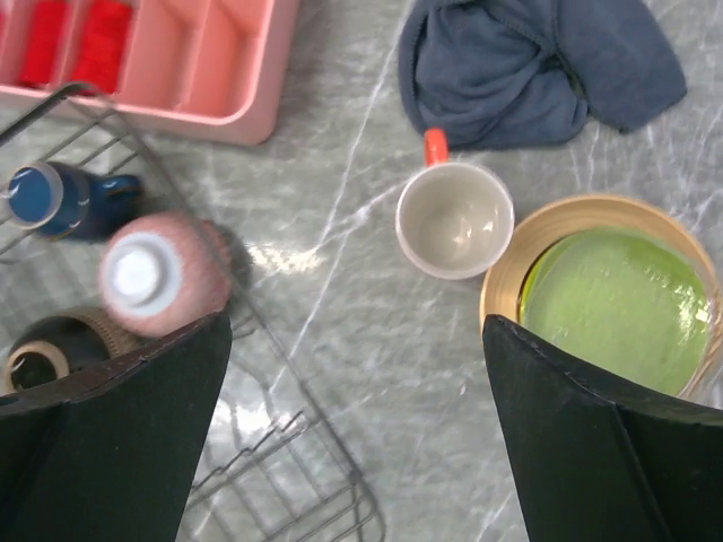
(1) Suppose a toy car drives from the pink patterned bowl at <162, 279> straight to the photo's right side. Does it have to cross the middle of the photo?
Solution: Yes.
(2) If the arm reached for the image centre instead of the pink tray at <205, 64>, which way would it be off from the pink tray at <205, 64>, right or left?
Solution: Right.
(3) Does the pink patterned bowl at <162, 279> fall inside the right half of the frame?
Solution: No.
